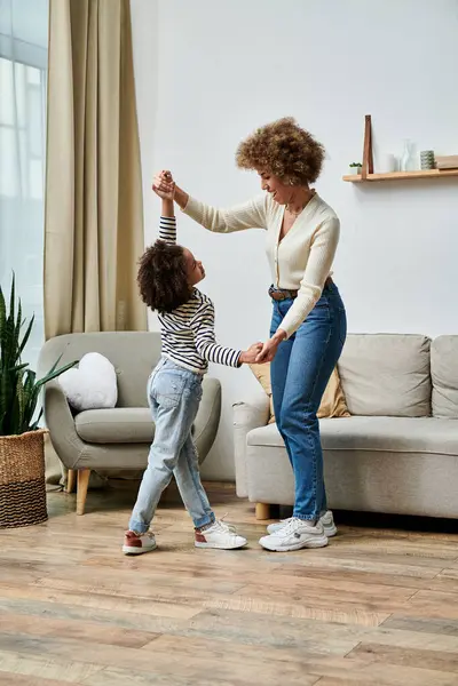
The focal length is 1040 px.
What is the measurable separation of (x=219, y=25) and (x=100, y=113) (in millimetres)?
711

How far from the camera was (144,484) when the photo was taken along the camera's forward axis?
3.43 meters

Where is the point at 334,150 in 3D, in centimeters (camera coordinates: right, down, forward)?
(48, -88, 471)

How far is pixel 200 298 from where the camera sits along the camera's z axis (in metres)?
3.36

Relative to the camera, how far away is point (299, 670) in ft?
7.60

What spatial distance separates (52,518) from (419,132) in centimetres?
225

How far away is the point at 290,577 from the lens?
3111mm

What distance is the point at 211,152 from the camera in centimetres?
503

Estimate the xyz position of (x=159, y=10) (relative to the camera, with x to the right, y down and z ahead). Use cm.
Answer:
(-34, -164, 514)

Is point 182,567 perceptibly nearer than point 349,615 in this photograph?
No

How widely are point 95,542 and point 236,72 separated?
7.97ft

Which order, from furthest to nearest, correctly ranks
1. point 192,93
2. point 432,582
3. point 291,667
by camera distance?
point 192,93 → point 432,582 → point 291,667

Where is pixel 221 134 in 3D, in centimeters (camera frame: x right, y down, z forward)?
(-4, -101, 500)

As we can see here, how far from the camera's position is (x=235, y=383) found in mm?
5035

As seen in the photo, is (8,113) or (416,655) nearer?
(416,655)

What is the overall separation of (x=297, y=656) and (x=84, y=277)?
2.84m

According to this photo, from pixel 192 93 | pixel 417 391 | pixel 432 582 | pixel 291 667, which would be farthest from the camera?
pixel 192 93

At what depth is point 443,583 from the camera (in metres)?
3.04

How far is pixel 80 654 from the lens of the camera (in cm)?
244

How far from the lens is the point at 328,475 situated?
12.7ft

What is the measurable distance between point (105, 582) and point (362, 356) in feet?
5.63

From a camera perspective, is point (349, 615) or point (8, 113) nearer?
point (349, 615)

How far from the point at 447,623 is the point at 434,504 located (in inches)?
42.1
